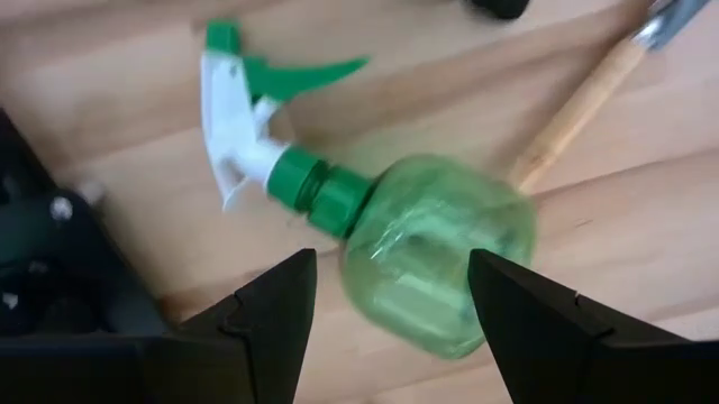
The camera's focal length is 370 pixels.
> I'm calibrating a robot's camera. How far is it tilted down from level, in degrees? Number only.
65
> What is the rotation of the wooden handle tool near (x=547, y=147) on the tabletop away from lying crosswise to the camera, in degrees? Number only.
52
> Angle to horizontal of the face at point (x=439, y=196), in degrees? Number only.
46
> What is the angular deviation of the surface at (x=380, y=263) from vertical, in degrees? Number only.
73
